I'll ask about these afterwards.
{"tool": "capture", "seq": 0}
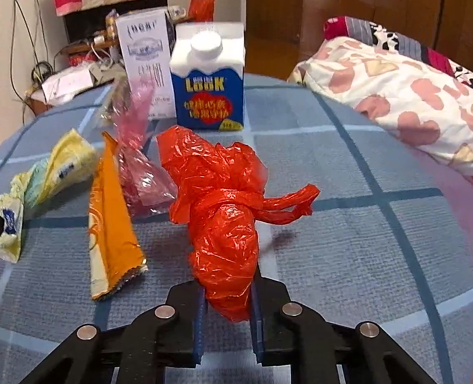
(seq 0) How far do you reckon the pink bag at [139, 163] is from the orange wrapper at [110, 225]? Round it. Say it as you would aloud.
six centimetres
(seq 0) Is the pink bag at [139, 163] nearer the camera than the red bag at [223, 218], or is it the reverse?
the red bag
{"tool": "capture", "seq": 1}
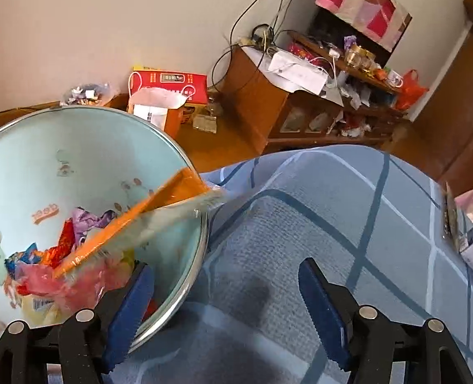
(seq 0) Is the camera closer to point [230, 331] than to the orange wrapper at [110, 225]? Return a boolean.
true
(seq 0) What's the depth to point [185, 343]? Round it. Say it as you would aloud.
six centimetres
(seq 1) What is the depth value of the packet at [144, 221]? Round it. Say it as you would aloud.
sixteen centimetres
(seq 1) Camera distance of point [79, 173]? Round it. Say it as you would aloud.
twenty-five centimetres
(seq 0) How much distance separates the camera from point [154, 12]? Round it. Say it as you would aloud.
twenty centimetres
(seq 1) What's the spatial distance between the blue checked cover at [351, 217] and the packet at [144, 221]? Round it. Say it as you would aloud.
seventeen centimetres
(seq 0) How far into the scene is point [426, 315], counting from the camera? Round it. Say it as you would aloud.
twelve centimetres
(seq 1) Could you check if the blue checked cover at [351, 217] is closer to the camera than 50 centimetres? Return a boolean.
true
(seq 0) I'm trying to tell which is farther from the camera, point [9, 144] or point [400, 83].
point [400, 83]
